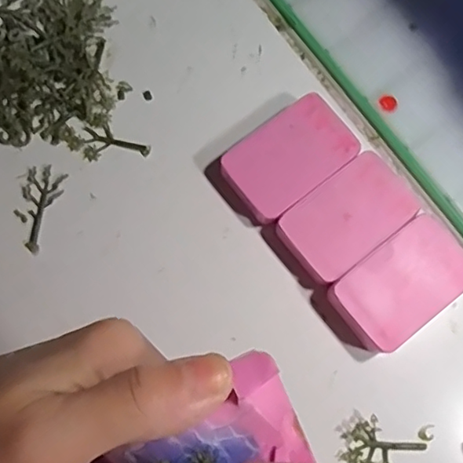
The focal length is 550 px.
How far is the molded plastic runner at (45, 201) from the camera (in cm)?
31.2
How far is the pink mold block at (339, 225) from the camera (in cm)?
30.6
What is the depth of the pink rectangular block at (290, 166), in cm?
31.4
